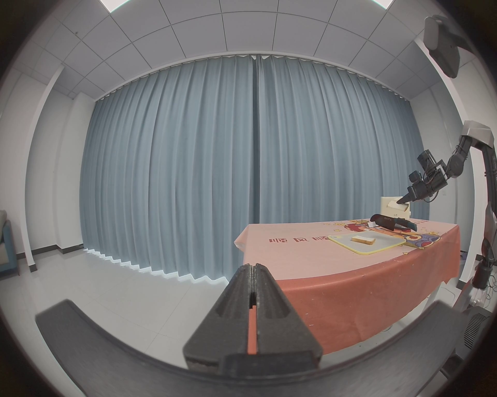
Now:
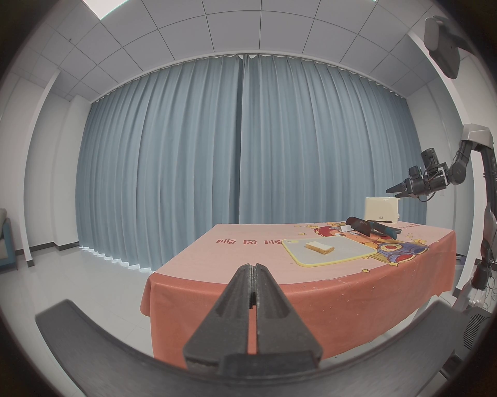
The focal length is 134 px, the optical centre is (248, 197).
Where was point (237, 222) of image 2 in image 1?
[257, 221]
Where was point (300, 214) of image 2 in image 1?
[317, 213]
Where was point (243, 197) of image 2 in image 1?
[262, 197]
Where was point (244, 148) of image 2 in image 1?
[263, 148]
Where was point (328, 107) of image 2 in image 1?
[340, 110]
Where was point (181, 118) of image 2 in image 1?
[196, 117]
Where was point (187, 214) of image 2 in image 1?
[204, 215]
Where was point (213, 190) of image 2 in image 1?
[232, 190]
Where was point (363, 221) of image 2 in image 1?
[387, 217]
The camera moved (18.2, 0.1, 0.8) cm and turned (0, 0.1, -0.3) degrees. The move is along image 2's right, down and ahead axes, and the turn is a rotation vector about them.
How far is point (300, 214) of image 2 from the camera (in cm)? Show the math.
Same point in image 1: (317, 213)
Lens distortion: too large to triangulate
Estimated depth ~ 125.4 cm
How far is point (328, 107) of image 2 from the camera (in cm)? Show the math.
Same point in image 1: (340, 110)
Lens distortion: too large to triangulate
Estimated depth ~ 123.5 cm
